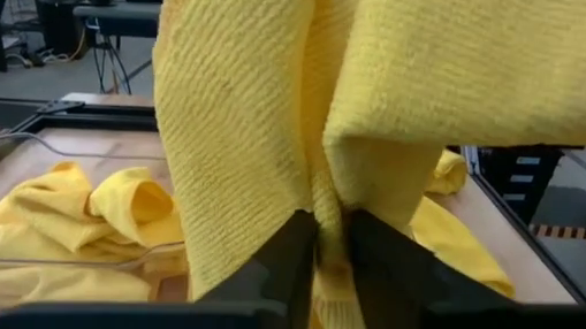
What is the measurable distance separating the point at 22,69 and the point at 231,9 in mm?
4574

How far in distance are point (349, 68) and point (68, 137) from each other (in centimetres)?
66.1

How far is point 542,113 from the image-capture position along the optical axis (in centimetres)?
8.0

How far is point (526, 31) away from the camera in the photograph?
0.264ft

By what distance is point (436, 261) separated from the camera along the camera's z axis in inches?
2.85

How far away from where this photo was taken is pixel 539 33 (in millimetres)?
80

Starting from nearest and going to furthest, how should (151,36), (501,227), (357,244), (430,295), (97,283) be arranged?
(430,295) → (357,244) → (97,283) → (501,227) → (151,36)

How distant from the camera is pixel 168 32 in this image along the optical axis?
3.81 inches

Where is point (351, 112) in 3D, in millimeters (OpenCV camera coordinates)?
(14, -12, 86)

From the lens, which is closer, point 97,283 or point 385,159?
point 385,159

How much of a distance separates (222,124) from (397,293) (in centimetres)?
6.1

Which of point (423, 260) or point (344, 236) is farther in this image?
point (344, 236)

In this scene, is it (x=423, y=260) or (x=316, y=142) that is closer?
(x=423, y=260)

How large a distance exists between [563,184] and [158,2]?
2.54 m

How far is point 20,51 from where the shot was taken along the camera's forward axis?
3825 mm

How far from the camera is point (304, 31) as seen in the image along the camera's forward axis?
0.293 feet

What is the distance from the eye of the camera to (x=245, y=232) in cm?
11.1

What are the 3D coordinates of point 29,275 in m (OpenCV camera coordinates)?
(-0.209, 0.088, 0.296)

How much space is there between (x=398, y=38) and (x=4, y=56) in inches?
179.09

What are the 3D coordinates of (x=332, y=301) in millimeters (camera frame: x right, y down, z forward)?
(11, 39, 107)

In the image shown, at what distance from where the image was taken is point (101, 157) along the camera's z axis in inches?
22.74

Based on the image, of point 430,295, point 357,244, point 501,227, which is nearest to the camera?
point 430,295

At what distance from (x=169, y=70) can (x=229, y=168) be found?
31 millimetres
